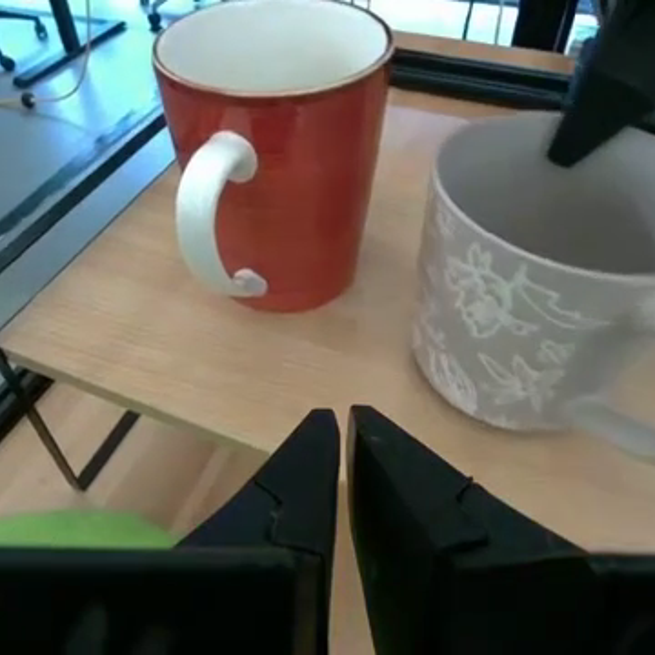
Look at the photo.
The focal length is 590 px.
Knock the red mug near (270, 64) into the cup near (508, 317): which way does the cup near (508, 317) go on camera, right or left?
right
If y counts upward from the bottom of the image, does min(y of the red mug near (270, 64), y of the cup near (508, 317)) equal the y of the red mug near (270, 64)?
no
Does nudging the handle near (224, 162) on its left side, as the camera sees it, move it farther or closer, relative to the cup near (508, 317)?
closer
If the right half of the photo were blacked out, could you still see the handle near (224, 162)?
yes
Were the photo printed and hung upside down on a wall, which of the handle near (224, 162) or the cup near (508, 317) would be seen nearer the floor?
the handle
